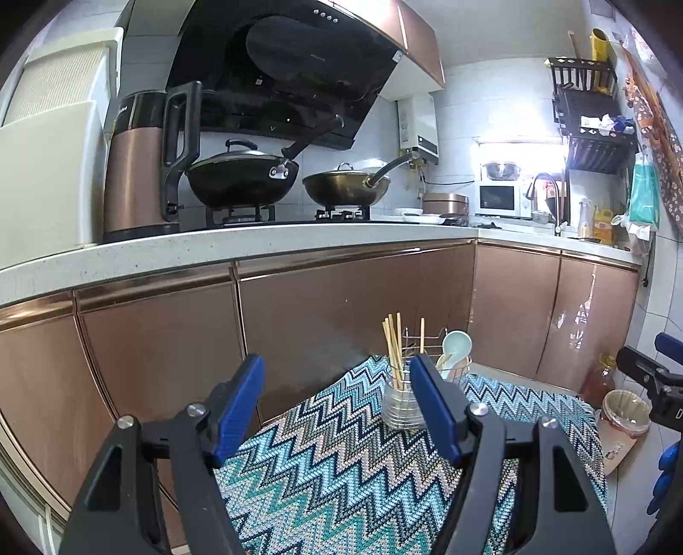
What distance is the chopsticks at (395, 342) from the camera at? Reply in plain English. Approximately 419 mm.
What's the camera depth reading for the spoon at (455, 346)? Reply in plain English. It's 396 mm away.
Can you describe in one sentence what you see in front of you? Black and blue gripper jaws are in front of a zigzag-patterned cloth with a wire holder of chopsticks and a pale blue spoon, with a curved counter, bronze-coloured cabinets and two lidded pans on a stove behind.
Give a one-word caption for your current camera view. Kitchen
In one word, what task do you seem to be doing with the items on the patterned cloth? Organizing
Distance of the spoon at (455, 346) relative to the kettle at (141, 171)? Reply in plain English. I'd say 575 mm.
